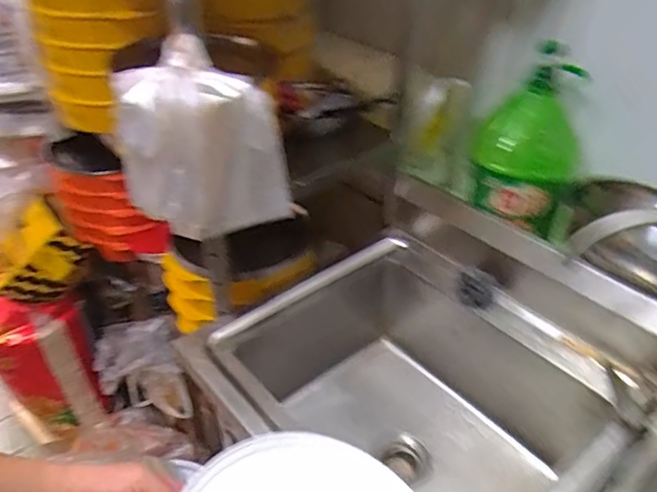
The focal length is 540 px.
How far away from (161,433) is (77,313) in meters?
0.417

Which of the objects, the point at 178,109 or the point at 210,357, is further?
the point at 210,357

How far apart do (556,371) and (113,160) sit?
1.063 m

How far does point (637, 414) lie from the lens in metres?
0.832

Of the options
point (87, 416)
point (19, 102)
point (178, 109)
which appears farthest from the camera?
point (87, 416)

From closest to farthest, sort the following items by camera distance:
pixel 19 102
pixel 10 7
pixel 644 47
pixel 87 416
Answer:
pixel 644 47
pixel 10 7
pixel 19 102
pixel 87 416

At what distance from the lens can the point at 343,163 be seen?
1.089 metres

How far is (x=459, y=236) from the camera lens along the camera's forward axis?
1.218 meters

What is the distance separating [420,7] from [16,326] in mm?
1238

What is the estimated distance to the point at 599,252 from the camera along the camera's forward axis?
93.7 cm

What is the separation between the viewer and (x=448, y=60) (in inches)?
46.61

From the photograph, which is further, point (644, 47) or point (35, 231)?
point (35, 231)

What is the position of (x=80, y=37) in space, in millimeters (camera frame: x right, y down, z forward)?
(-471, -396, 1020)

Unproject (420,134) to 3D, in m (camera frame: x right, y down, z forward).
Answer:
(0.198, -0.243, 1.173)

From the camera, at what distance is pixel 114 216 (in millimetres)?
1421

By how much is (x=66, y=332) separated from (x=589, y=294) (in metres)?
1.267

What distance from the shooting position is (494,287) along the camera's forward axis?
3.472 feet

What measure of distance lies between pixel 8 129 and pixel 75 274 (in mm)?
414

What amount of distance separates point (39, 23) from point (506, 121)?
92.6 centimetres

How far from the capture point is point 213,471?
0.551 meters

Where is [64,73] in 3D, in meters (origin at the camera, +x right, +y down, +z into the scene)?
(-0.532, -0.349, 1.085)

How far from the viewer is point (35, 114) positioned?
1344 mm

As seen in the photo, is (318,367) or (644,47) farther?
(318,367)
